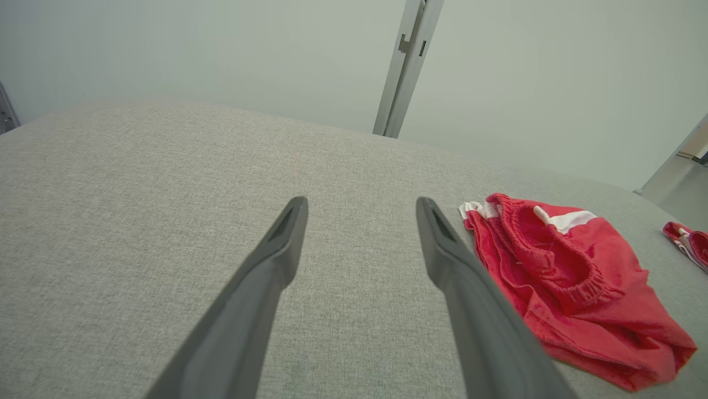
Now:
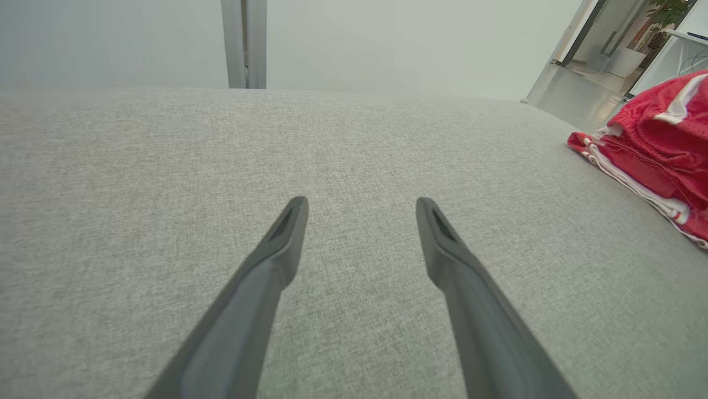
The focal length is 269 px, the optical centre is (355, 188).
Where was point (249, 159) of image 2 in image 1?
[416, 183]
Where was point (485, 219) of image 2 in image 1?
hidden
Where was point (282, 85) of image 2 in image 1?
[408, 137]
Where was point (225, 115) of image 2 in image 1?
[397, 155]
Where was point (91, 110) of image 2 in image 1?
[328, 138]
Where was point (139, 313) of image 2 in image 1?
[378, 236]
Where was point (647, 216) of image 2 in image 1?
out of view
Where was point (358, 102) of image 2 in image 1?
[479, 162]
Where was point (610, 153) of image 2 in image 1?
[700, 246]
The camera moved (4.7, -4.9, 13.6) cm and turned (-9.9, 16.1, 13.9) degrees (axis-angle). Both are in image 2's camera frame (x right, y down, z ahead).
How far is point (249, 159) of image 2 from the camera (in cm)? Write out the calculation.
In image 1: (416, 183)
Lens distortion: small
Without the rotation = (416, 183) rotated by (9.9, -16.1, -13.9) degrees = (332, 131)
Disparity in x = 332 - 249 = 83 px
Pixels from centre = 332 - 355 = -23 px
Depth = (focal length * move right - pixels from centre * move ahead) / disparity = (269 * 4.7 - (-23) * 13.6) / 83 = (1264.3 - (-312.8)) / 83 = 1577.1 / 83 = 19.0 cm
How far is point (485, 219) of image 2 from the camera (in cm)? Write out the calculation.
In image 1: hidden, so can't triangulate
Depth by eye ~ 19.7 cm
